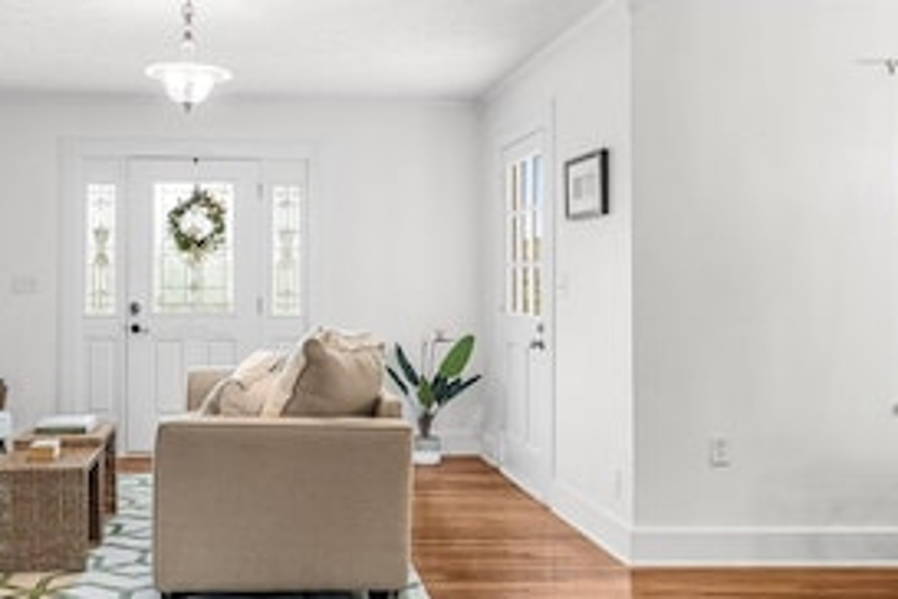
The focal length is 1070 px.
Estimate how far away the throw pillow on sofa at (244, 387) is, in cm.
402.3
